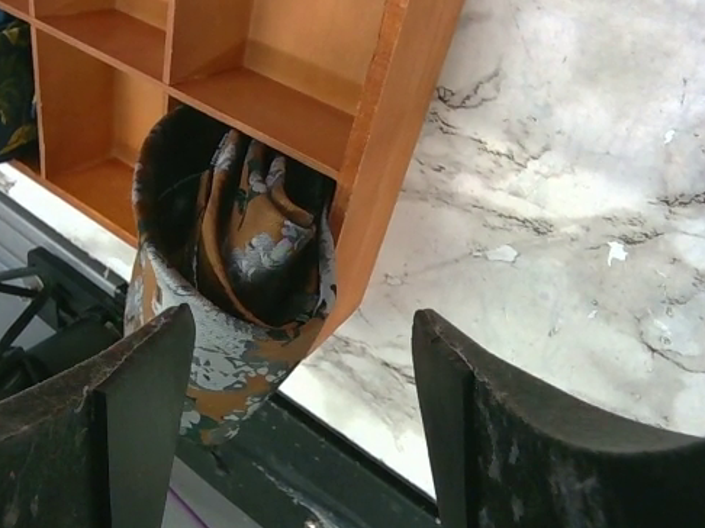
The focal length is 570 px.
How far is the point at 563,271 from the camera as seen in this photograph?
0.728 feet

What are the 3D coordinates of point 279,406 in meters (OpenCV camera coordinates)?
(-0.046, 0.089, 0.355)

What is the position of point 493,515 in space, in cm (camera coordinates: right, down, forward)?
(2.0, 3.5, 8.1)

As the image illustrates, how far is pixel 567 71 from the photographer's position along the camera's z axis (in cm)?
19.1

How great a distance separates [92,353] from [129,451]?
11.78 inches

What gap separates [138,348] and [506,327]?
6.73 inches

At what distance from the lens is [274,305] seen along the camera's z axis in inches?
7.40

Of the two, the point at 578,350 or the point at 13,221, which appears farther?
the point at 13,221

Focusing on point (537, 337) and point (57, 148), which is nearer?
point (537, 337)

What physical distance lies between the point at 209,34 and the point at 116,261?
0.208 meters

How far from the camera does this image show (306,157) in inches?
7.82

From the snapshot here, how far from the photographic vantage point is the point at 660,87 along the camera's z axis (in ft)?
0.589

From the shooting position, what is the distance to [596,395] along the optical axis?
237 millimetres

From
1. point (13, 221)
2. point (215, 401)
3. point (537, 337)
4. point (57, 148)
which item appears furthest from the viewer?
point (13, 221)

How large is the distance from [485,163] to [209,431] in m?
0.142

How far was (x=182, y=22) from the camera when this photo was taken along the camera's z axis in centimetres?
20.6

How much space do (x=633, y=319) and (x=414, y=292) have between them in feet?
0.292

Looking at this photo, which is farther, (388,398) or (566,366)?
(388,398)

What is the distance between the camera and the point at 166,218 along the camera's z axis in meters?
0.195

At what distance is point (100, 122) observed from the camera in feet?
0.990

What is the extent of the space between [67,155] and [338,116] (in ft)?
0.522

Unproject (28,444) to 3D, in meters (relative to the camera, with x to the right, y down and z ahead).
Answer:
(-0.039, 0.022, 0.067)

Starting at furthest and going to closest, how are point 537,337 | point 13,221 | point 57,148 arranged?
point 13,221 → point 57,148 → point 537,337
